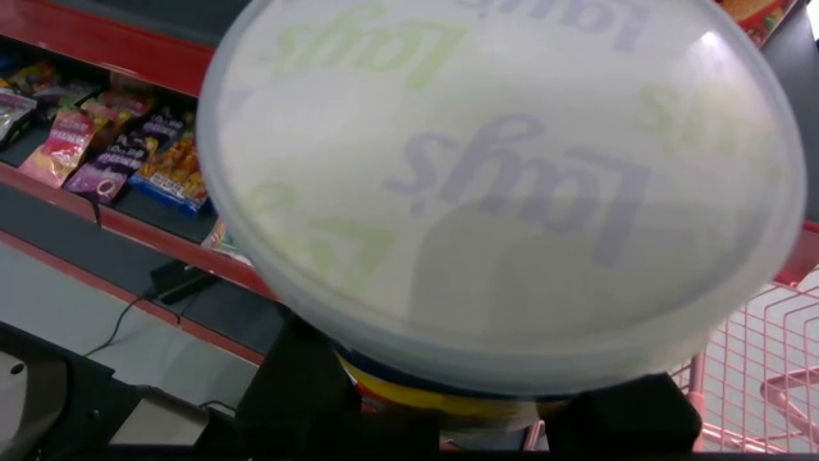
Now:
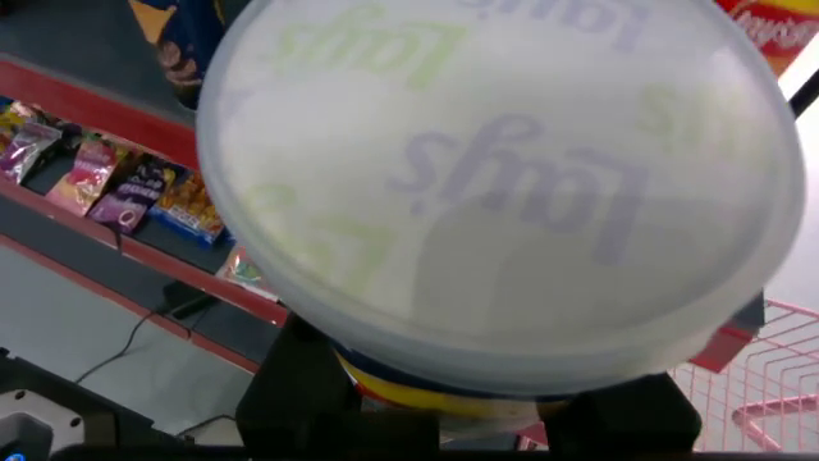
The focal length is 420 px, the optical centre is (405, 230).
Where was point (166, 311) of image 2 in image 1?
[154, 297]
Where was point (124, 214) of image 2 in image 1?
[103, 184]
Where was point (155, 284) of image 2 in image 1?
[142, 269]
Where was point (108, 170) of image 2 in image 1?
[85, 140]
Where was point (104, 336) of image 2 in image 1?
[89, 325]
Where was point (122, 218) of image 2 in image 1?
[100, 188]
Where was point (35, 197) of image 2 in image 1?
[9, 171]
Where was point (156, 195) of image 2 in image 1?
[138, 164]
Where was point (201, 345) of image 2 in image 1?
[191, 331]
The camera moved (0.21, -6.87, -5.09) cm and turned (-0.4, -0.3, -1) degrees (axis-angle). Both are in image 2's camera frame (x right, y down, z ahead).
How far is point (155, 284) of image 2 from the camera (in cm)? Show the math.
Same point in image 1: (142, 269)
Lens distortion: small
Corrected for the turn = (142, 269) rotated by (0.4, 0.3, 1) degrees = (145, 261)
Disparity in y = 261 - 284 = -23 px
Pixels from centre = 261 - 230 = 31 px
Depth = (focal length * move down - pixels from centre * move ahead) / disparity = (420 * (-6.87) - 31 * (-5.09)) / (-23) = (-2885.4 - (-157.79)) / (-23) = -2727.61 / (-23) = 118.6 cm
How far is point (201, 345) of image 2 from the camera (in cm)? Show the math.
Same point in image 1: (191, 331)
Lens distortion: small
Corrected for the turn = (191, 331) rotated by (0.4, 0.3, 1) degrees = (192, 324)
Disparity in y = 324 - 345 = -21 px
Pixels from centre = 324 - 230 = 94 px
Depth = (focal length * move down - pixels from centre * move ahead) / disparity = (420 * (-6.87) - 94 * (-5.09)) / (-21) = (-2885.4 - (-478.46)) / (-21) = -2406.94 / (-21) = 114.6 cm
